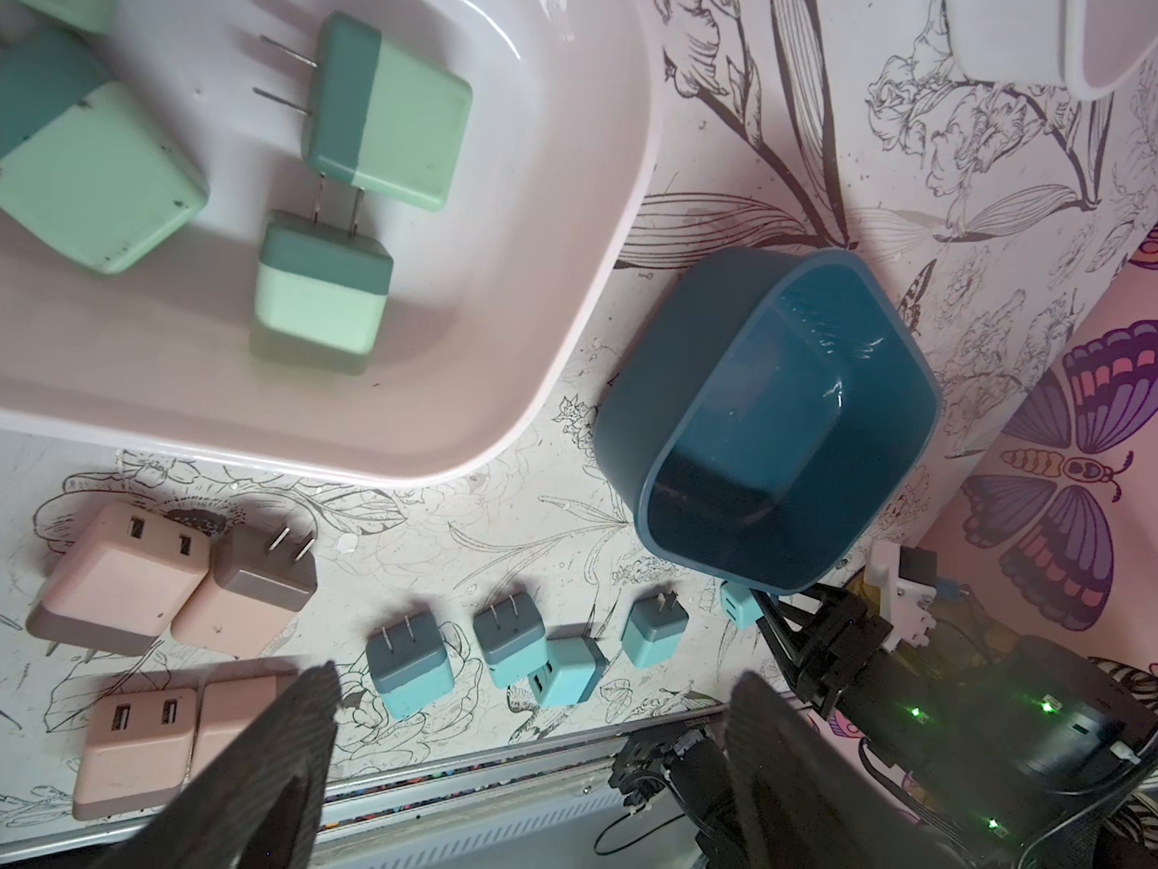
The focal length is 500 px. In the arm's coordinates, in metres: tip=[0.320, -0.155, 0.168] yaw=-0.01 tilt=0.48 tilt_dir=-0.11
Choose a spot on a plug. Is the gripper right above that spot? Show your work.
Plug: pixel (125, 579)
Where the gripper would land: (394, 425)
Gap right in the picture ≈ -0.101 m
Gap up in the picture ≈ -0.046 m
Picture right, in the arm's axes = (cos(yaw), sin(yaw)) = (cos(-0.01), sin(-0.01)) = (1.000, -0.010)
Picture up, in the arm's axes = (-sin(yaw), cos(yaw)) = (0.010, 1.000)
Move = gap right × picture right + gap up × picture up = -0.101 × (1.000, -0.010) + (-0.046) × (0.010, 1.000) = (-0.101, -0.045) m
New position = tip + move = (0.320, -0.155) + (-0.101, -0.045) = (0.219, -0.200) m
Length of the move = √((-0.101)² + (-0.045)²) = 0.111 m
Lined up (within 0.02 m)? 0.111 ≥ 0.02, so no
